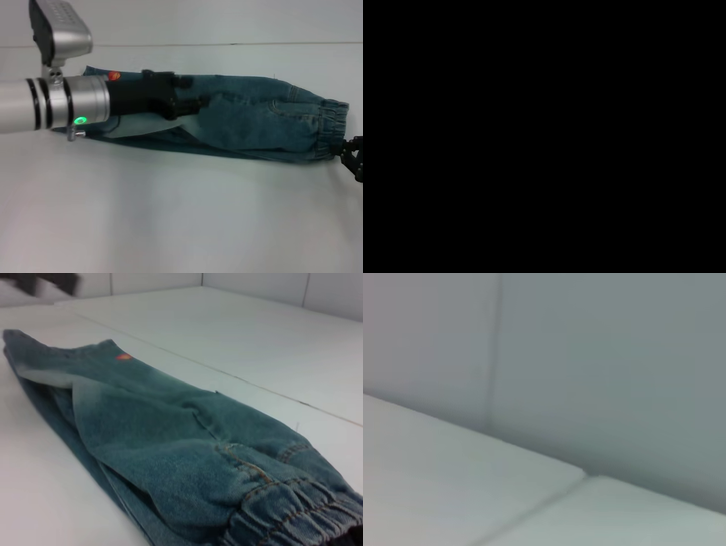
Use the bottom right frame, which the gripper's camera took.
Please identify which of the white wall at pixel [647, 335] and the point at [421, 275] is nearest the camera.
the white wall at pixel [647, 335]

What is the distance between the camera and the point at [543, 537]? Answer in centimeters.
approximately 62.6 cm

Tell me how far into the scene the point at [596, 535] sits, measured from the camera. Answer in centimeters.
approximately 64.5 cm

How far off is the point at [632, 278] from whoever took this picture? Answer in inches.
approximately 31.4 in

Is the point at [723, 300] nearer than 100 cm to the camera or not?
yes

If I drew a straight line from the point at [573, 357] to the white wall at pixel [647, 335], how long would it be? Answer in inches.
approximately 4.4 in

